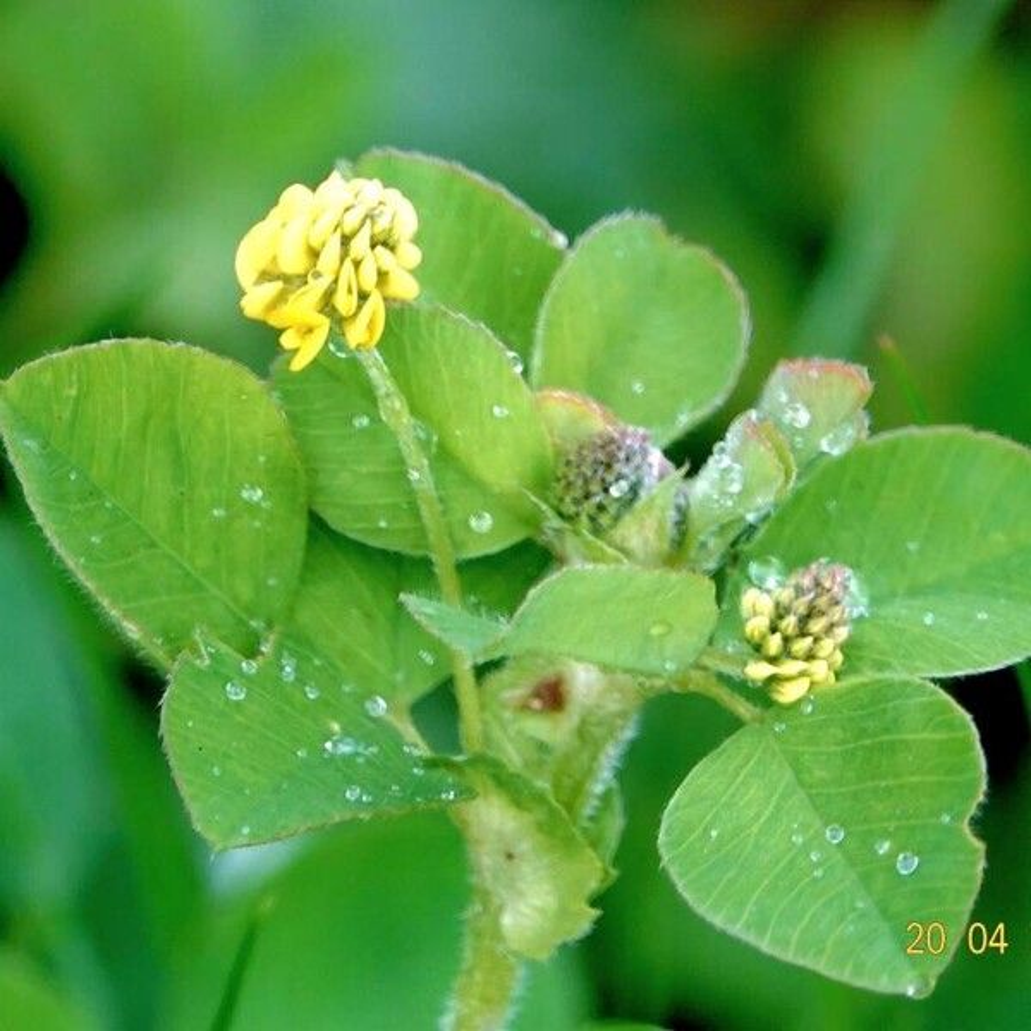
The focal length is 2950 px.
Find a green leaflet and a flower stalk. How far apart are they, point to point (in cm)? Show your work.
Green leaflet: pixel (837, 830), depth ≈ 9.4 cm
Flower stalk: pixel (433, 531), depth ≈ 9.9 cm
Offset across the image ≈ 1.6 cm
Depth offset = 9.9 − 9.4 = 0.5 cm
Distance = √(offset across the image² + depth offset²) = √(1.6² + 0.5²) = 1.7 cm
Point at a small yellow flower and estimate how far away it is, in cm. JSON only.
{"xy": [329, 263], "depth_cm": 9.2}
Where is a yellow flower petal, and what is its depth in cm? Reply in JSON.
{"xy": [255, 251], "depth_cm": 9.2}
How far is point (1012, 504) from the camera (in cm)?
10.2
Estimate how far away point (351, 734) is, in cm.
9.7
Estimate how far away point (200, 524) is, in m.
0.100
